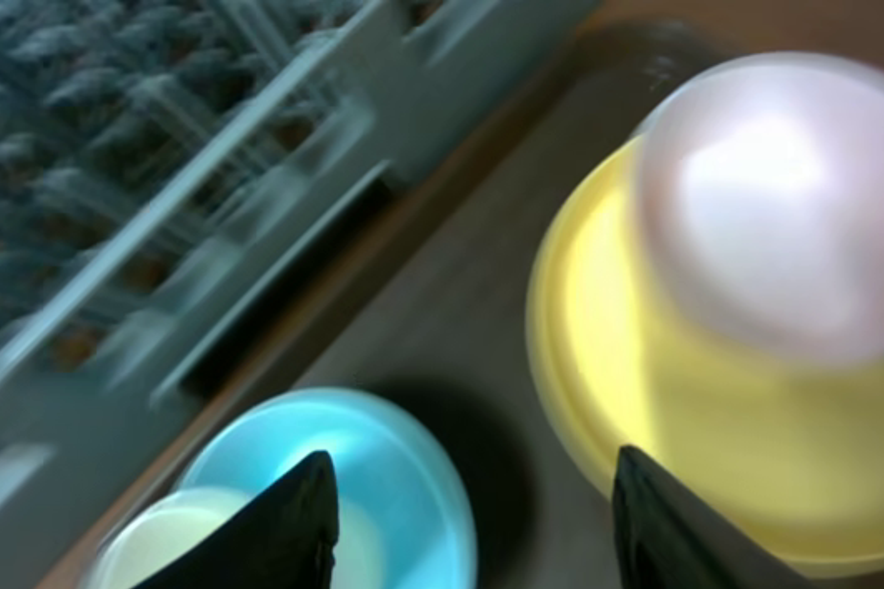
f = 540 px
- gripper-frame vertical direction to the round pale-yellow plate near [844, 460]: down
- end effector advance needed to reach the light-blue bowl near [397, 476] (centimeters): 10
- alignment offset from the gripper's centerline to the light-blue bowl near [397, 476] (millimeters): left by 29, down by 92
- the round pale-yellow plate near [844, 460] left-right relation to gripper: right
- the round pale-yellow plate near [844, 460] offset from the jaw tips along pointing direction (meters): 0.09
